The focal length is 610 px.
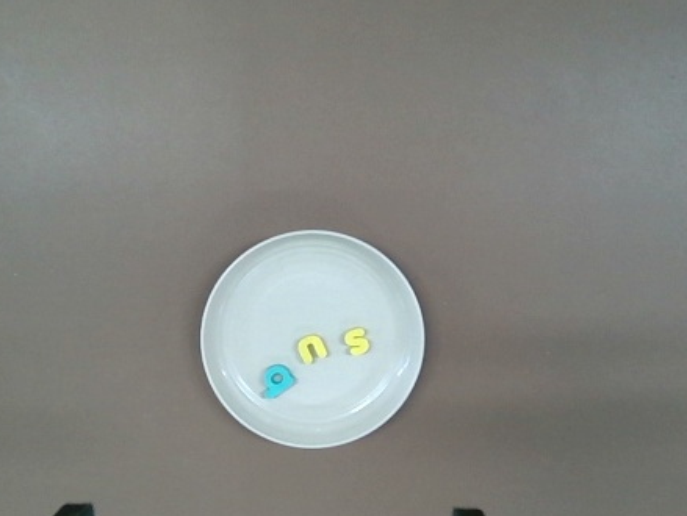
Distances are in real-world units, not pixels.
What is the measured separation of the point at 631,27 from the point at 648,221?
168mm

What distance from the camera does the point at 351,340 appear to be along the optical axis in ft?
1.81

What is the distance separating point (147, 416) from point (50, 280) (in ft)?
0.51

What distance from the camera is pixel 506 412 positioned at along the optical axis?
567mm

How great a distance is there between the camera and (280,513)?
57.0cm

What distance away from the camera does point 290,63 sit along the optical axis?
1.751ft

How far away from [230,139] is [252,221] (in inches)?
2.89

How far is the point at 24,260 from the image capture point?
1.772 ft

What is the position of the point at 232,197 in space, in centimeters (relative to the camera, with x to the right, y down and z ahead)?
(-10.0, -5.3, 54.3)

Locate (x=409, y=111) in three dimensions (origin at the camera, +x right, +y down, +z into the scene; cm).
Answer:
(5.7, -12.7, 54.1)

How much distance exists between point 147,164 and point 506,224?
324 mm

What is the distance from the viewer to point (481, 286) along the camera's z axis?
55.7 cm

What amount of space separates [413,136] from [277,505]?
0.37 metres

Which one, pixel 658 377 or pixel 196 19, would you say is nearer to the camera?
pixel 196 19

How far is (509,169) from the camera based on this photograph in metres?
0.55

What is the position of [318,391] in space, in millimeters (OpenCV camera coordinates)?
(-24, 125, 557)

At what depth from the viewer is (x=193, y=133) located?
1.758ft

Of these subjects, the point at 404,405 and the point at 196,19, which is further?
the point at 404,405

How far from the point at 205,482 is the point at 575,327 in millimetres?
378

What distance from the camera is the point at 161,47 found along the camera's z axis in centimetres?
52.8
